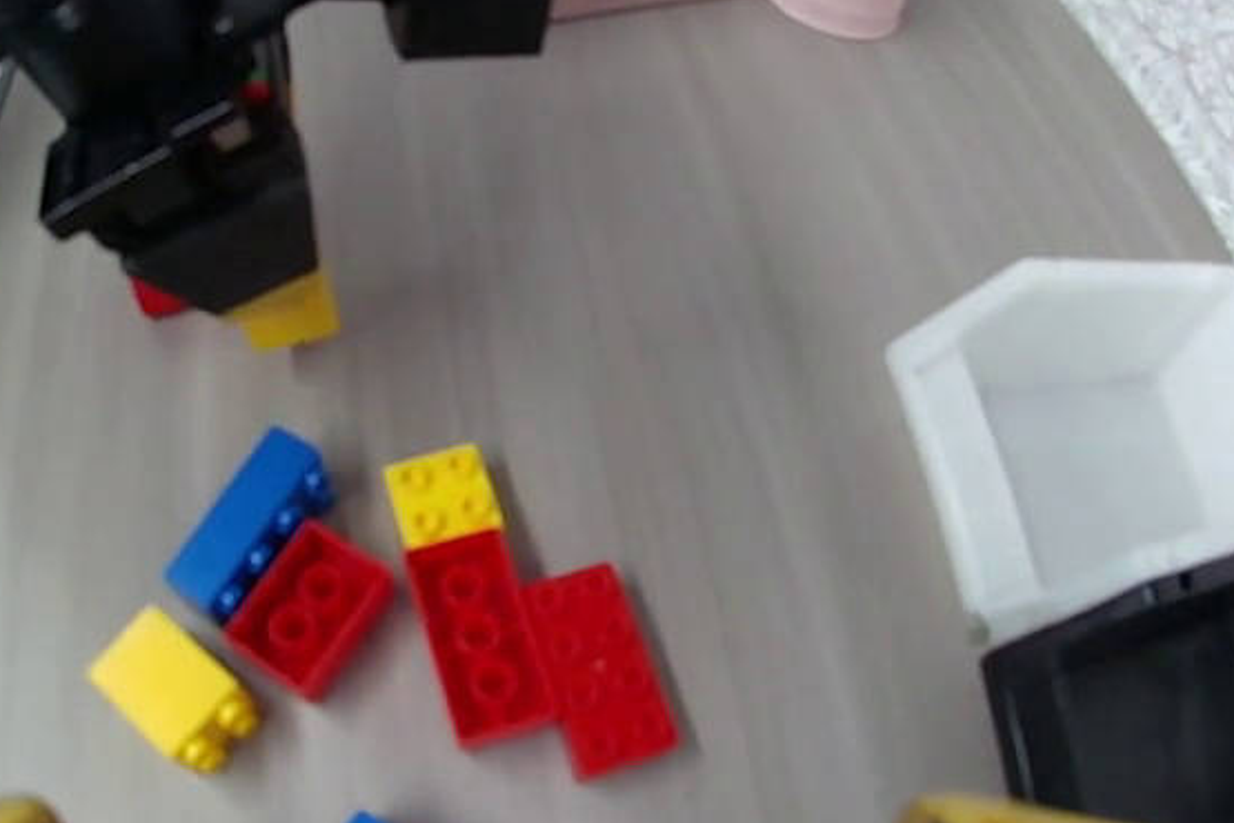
A crop window starts centred on the image; to bring it closer to the yellow lego @ 156,675, should it slide right or left?
A: right
B: left
B
Would the red lego @ 323,590 mostly fit inside a crop of the image's left half?
A: no
B: yes
B
